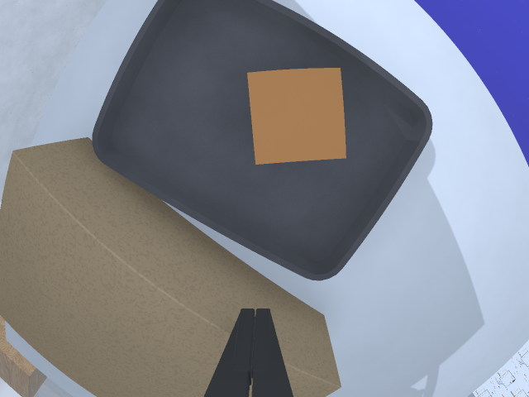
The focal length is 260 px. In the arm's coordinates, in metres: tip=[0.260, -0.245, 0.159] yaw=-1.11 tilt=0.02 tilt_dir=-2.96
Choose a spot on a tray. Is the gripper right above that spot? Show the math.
Tray: pixel (206, 132)
Going straight down, the gripper lands at: (260, 254)
Error right in the picture ≈ -0.034 m
Error up in the picture ≈ 0.094 m
Picture right, in the arm's axes = (cos(yaw), sin(yaw)) = (cos(-1.11), sin(-1.11)) = (0.445, -0.896)
Picture up, in the arm's axes = (-sin(yaw), cos(yaw)) = (0.896, 0.445)
Move = error right × picture right + error up × picture up = -0.034 × (0.445, -0.896) + 0.094 × (0.896, 0.445) = (0.069, 0.072) m
New position = tip + move = (0.260, -0.245) + (0.069, 0.072) = (0.329, -0.173) m
Distance to move = √(0.069² + 0.072²) = 0.100 m
Lined up (within 0.02 m)? 0.100 ≥ 0.02, so no
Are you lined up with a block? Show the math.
Block: pixel (297, 115)
Going straight down, the gripper lands at: (260, 254)
Error right in the picture ≈ 0.024 m
Error up in the picture ≈ 0.102 m
Picture right, in the arm's axes = (cos(yaw), sin(yaw)) = (cos(-1.11), sin(-1.11)) = (0.445, -0.896)
Picture up, in the arm's axes = (-sin(yaw), cos(yaw)) = (0.896, 0.445)
Move = error right × picture right + error up × picture up = 0.024 × (0.445, -0.896) + 0.102 × (0.896, 0.445) = (0.102, 0.024) m
New position = tip + move = (0.260, -0.245) + (0.102, 0.024) = (0.362, -0.221) m
Distance to move = √(0.102² + 0.024²) = 0.105 m
Lined up (within 0.02 m)? 0.105 ≥ 0.02, so no
